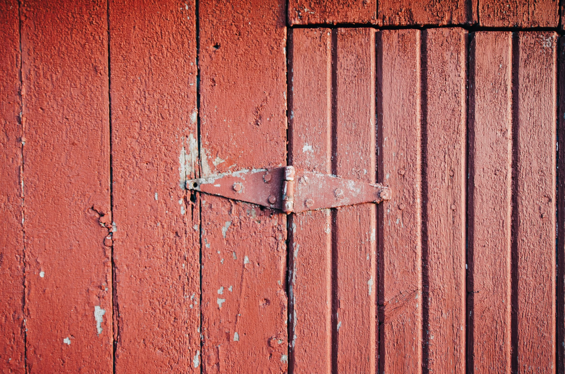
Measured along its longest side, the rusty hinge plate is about 10.6 inches.
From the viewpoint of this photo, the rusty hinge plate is 16.1 inches away.
